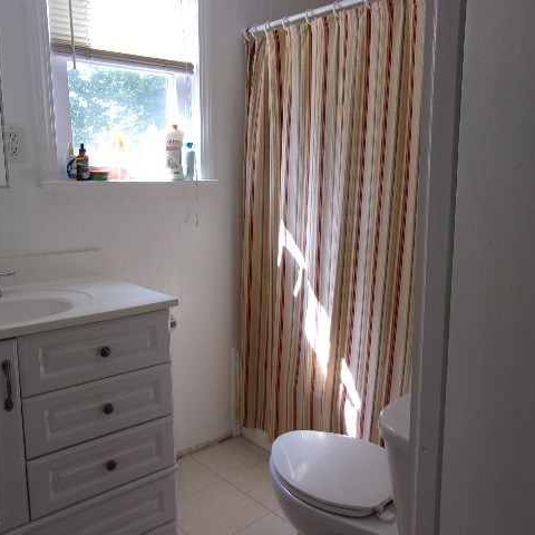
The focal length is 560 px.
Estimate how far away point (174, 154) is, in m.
2.196
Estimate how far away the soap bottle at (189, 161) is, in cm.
227.2
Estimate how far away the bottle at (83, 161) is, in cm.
195.0
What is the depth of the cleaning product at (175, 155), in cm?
221.9
